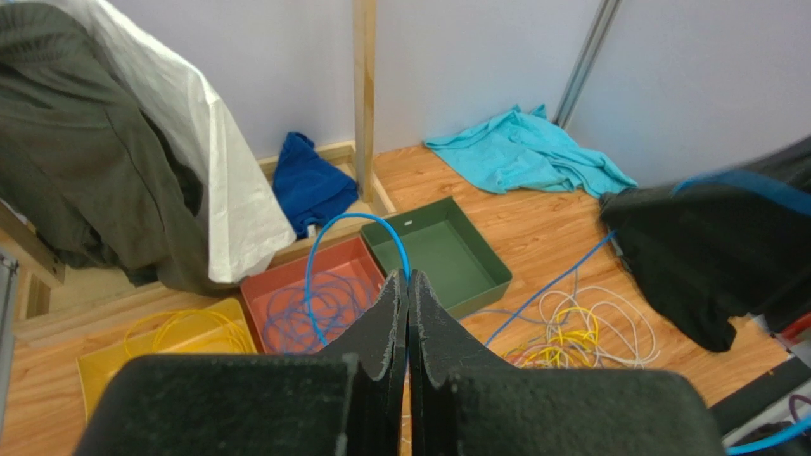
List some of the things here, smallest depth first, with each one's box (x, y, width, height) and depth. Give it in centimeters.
1. dark green jacket: [0, 3, 228, 291], 40.6 cm
2. white cloth: [38, 0, 258, 283], 46.9 cm
3. yellow box: [77, 298, 180, 121], 60.0 cm
4. yellow cable: [123, 309, 128, 49], 60.6 cm
5. red box: [240, 236, 145, 118], 70.2 cm
6. green box: [361, 197, 152, 122], 72.2 cm
7. dark blue towel: [272, 132, 86, 107], 74.6 cm
8. turquoise towel: [425, 105, 212, 93], 91.6 cm

